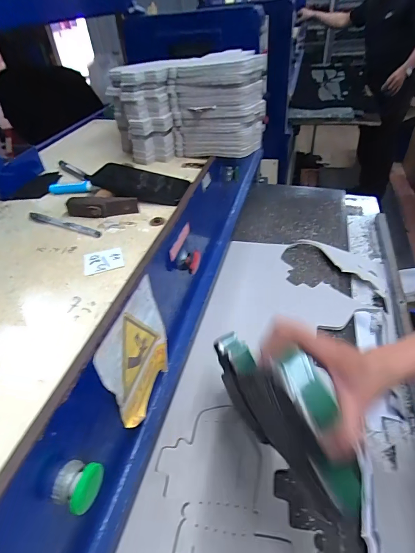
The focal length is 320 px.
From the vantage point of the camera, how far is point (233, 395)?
1.716ft

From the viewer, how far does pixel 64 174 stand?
64.4 centimetres

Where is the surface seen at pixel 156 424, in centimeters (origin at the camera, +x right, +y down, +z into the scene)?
(-7.2, 20.8, 44.9)

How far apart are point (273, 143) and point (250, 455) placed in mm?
1564

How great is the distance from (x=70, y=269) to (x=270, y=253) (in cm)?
59.2

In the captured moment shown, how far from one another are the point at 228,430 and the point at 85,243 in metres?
0.379

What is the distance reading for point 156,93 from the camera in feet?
1.918

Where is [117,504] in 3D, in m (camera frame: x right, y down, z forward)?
(-0.105, 0.265, 0.372)

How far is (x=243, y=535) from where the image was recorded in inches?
17.01

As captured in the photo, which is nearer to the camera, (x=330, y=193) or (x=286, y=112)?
(x=330, y=193)

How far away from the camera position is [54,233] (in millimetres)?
476

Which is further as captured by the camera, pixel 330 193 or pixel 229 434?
pixel 330 193

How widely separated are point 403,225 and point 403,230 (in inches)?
1.89

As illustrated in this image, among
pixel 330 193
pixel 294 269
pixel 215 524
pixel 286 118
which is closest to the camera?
pixel 215 524

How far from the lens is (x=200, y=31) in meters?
0.899

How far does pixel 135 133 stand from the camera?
61.2cm

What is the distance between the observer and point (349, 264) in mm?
845

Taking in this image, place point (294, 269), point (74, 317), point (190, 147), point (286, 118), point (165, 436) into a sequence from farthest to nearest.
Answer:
point (286, 118) → point (294, 269) → point (190, 147) → point (165, 436) → point (74, 317)

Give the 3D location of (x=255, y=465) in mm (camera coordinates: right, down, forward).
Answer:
(75, 294, 497)

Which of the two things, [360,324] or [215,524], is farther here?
[360,324]

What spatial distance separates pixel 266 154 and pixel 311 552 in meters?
1.682

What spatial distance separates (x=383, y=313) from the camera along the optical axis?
703mm

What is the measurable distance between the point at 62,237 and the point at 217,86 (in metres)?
0.366
